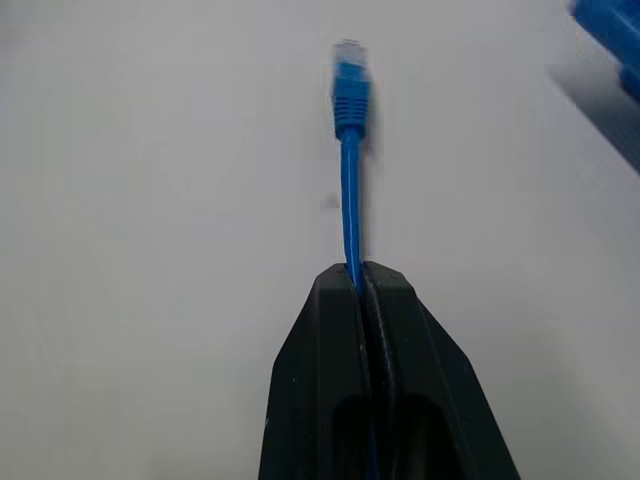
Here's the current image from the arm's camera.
<question>Looking at this photo, what's the depth of pixel (408, 223), in cm?</question>
<answer>Approx. 11cm</answer>
<question>Please tell me the depth of pixel (365, 91) as seen from the camera. Report lengths in cm.</question>
<answer>Approx. 12cm</answer>
<question>Would you say pixel (571, 89) sits under 24cm away from the camera? Reply YES or NO.</question>
<answer>YES</answer>
<question>Let me know the depth of pixel (399, 218). Report lengths in cm.</question>
<answer>Approx. 12cm</answer>
